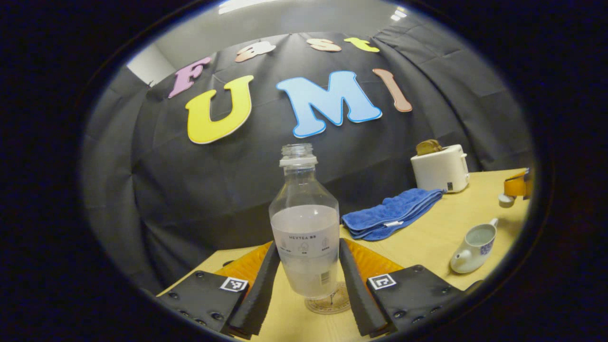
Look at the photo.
estimated depth of the spot at (199, 132) (centimetres)	49
lens-to-spot at (368, 270) distance (centimetres)	7
deeper of the spot at (308, 270) and the spot at (354, 154)	spot at (354, 154)
depth to the spot at (328, 225) (centimetres)	11
the spot at (367, 144) distance from viewpoint (centimetres)	52
straight-line distance the spot at (328, 225) to the spot at (368, 270) (centimetres)	5
